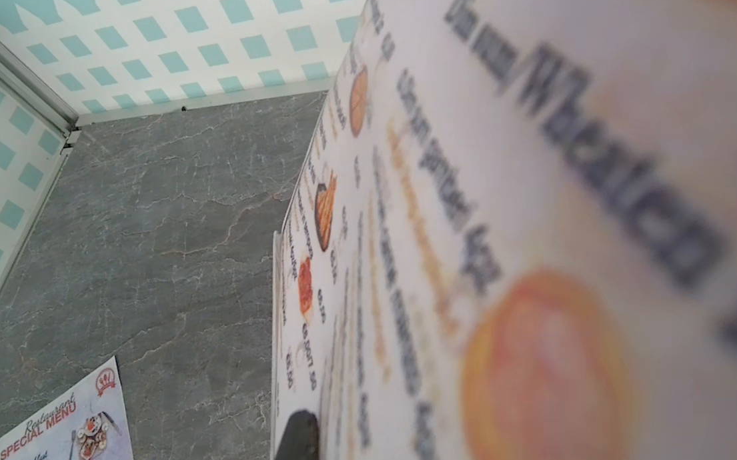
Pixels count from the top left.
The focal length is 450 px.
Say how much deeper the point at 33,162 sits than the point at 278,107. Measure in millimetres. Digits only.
94
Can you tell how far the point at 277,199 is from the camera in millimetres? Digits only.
454
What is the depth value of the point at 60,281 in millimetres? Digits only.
476
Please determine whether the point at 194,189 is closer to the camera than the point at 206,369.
no
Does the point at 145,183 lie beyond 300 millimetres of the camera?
yes
